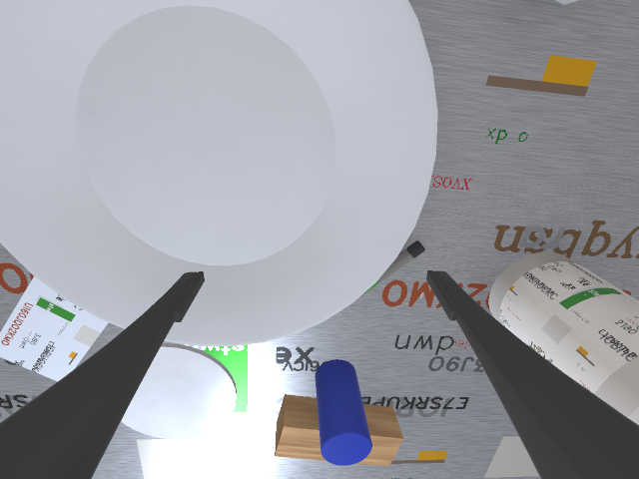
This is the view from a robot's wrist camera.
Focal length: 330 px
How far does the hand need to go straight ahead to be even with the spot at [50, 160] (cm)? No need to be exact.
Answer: Estimated 5 centimeters.
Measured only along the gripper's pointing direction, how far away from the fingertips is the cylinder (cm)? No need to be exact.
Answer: Approximately 2 centimeters.
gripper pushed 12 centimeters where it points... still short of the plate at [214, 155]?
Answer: no
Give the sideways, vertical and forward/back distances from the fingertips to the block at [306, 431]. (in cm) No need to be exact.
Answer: Looks like 1 centimeter left, 16 centimeters down and 4 centimeters forward.
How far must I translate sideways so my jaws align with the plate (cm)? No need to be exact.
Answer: That's 6 centimeters left.
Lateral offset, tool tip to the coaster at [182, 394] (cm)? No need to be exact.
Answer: It's 11 centimeters left.
